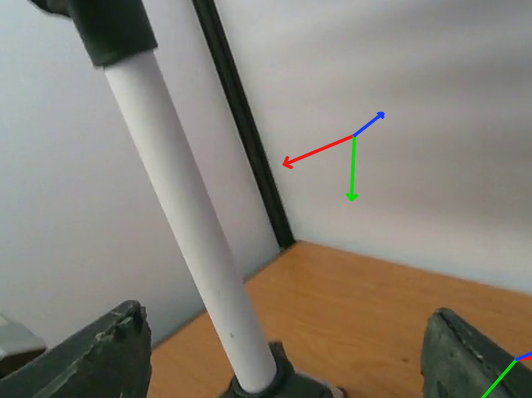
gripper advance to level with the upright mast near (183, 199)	7.8 cm
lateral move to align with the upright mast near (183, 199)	4.2 cm left
